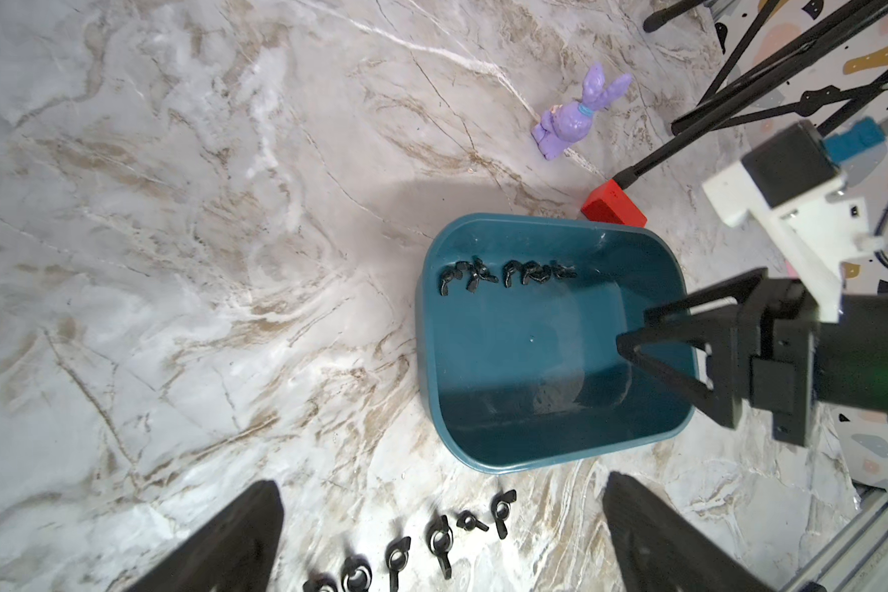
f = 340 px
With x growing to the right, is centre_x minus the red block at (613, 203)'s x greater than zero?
no
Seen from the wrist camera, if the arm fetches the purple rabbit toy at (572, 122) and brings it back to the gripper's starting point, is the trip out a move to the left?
no
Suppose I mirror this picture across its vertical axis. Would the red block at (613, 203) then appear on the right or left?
left
